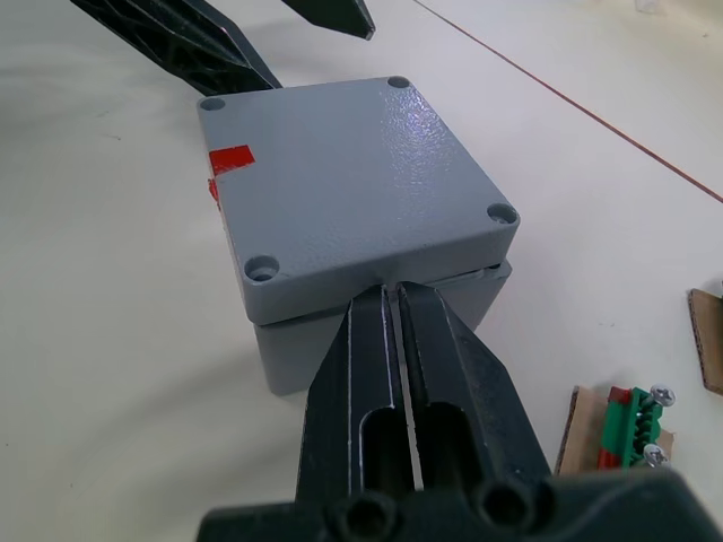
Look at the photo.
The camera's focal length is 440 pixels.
the depth at the lid at (351, 188)? Answer in a sentence. In camera coordinates, the lid at (351, 188) has a depth of 10.6 centimeters.
What's the camera-distance offset of the point at (465, 178) beyond the point at (433, 331)? Answer in a sentence. The depth offset of the point at (465, 178) relative to the point at (433, 331) is 2.5 centimeters.
Let me know the depth of the point at (263, 149). Answer in a sentence. The estimated depth of the point at (263, 149) from the camera is 11.2 centimeters.
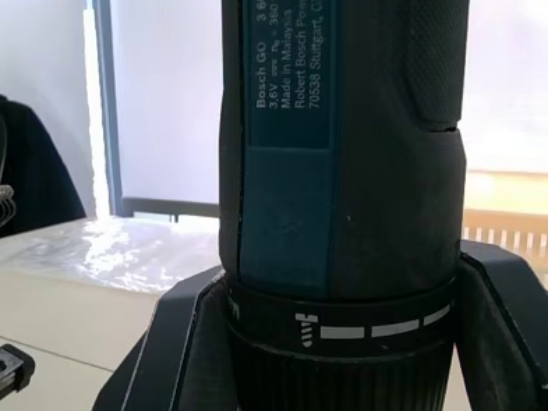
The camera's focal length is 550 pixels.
the depth at the screwdriver at (345, 119)? Answer in a sentence. In camera coordinates, the screwdriver at (345, 119) has a depth of 7.2 centimeters.
What's the camera-distance offset of the point at (98, 38) beyond the point at (247, 304)? Answer in a sentence. The depth offset of the point at (98, 38) relative to the point at (247, 304) is 94.3 centimeters.
Let me know the depth of the point at (391, 165). Answer in a sentence. The estimated depth of the point at (391, 165) from the camera is 7.3 centimeters.
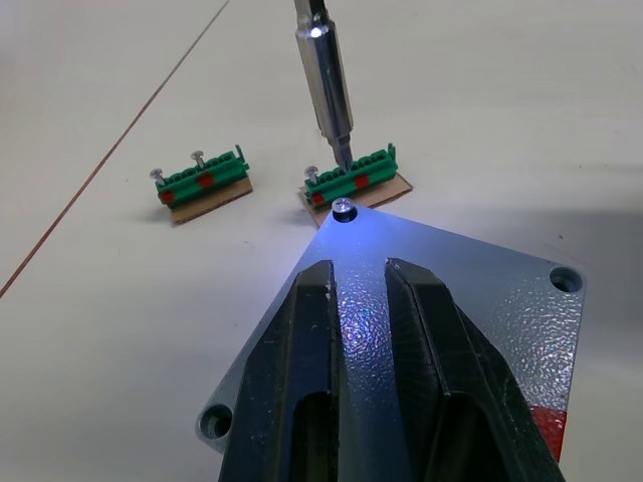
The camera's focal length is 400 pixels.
the depth at the lid at (471, 292)? Answer in a sentence. In camera coordinates, the lid at (471, 292) has a depth of 10.3 centimeters.
What's the camera-distance offset of the point at (388, 207) beyond the point at (445, 410)? Answer in a sentence. The depth offset of the point at (388, 207) relative to the point at (445, 410) is 13.9 centimeters.
Let me know the depth of the point at (160, 83). Answer in a sentence. The estimated depth of the point at (160, 83) from the camera is 30.4 centimeters.
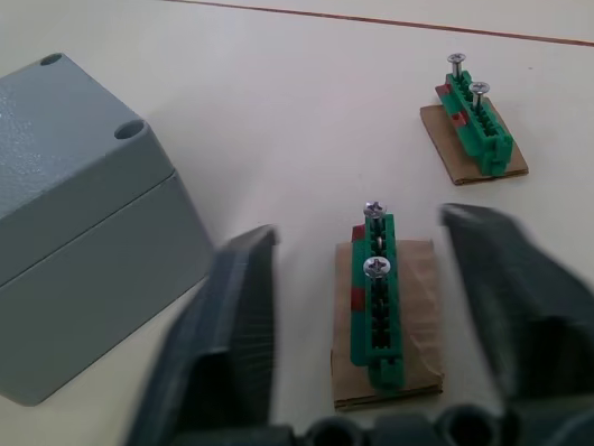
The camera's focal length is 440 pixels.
the depth at the point at (148, 212)? Answer in a sentence. In camera coordinates, the point at (148, 212) has a depth of 11.6 centimeters.
What's the camera-distance offset of the point at (462, 96) beyond the point at (157, 194)? Answer in a sentence. The depth offset of the point at (462, 96) relative to the point at (157, 194) is 4.0 centimeters.
Let me know the depth of the green screw holder at (380, 298). Answer in a sentence. The estimated depth of the green screw holder at (380, 298) from the camera is 10.9 centimeters.
